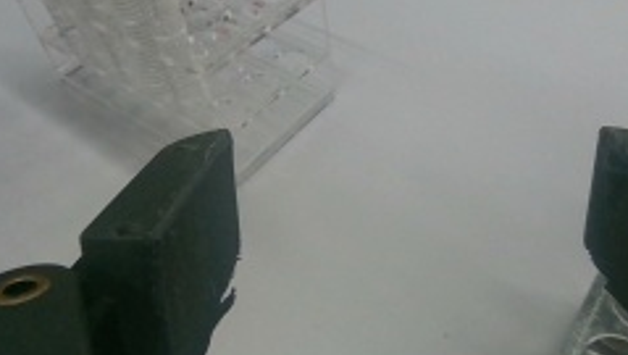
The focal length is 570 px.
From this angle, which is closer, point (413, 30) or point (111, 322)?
point (111, 322)

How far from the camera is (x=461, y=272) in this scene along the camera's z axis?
0.247 meters

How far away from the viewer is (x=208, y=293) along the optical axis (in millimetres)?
87

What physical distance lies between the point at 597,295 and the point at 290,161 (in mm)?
177

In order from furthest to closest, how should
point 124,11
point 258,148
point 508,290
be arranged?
1. point 258,148
2. point 124,11
3. point 508,290

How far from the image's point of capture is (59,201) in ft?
0.985

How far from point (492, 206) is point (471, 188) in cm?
1.5

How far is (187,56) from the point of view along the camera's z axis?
25.4 centimetres

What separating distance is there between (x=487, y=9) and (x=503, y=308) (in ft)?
0.721

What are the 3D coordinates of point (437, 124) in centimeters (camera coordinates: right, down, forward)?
(6.8, -2.9, 30.6)

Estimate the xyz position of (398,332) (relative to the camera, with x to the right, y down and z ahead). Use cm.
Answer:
(3.5, 6.4, 23.3)

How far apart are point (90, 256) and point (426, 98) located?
10.65 inches

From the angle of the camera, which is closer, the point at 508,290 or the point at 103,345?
the point at 103,345

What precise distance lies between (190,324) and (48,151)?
0.278 m

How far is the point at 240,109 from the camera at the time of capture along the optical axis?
28.4 cm

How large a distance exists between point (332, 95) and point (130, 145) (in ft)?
0.373

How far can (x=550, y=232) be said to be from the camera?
0.254m

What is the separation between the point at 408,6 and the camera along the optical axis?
382 mm

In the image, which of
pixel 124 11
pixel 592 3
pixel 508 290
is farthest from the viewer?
pixel 592 3

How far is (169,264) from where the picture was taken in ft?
0.244

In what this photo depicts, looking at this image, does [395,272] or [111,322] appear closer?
[111,322]

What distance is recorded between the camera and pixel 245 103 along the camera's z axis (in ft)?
0.936

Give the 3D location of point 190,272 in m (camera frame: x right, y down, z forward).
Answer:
(-0.017, 0.013, 0.080)
